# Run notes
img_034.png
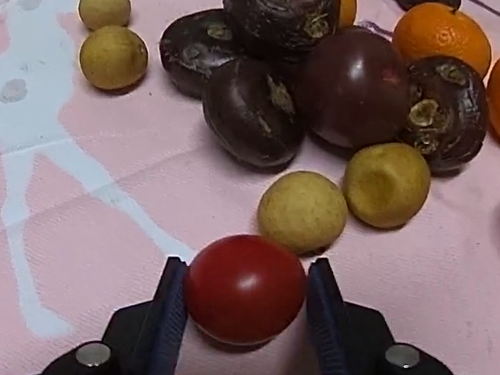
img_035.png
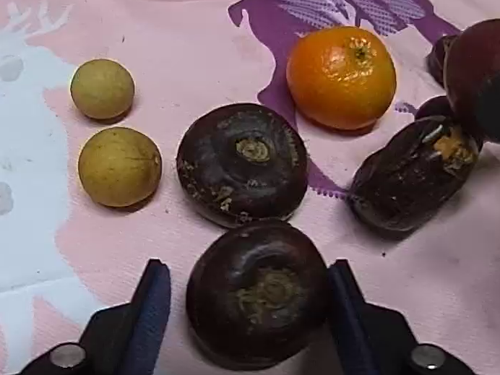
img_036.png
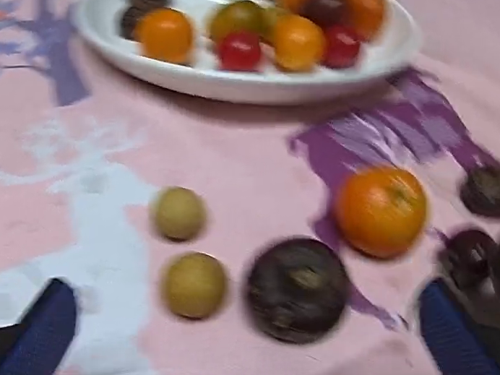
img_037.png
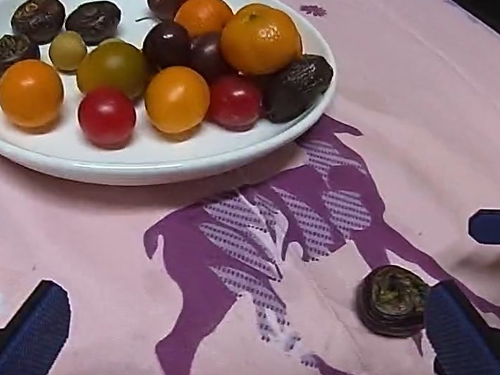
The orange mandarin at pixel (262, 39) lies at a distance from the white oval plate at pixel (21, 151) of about 132 mm.
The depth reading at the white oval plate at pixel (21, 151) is 178 mm.
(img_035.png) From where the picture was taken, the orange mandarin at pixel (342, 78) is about 154 mm away.
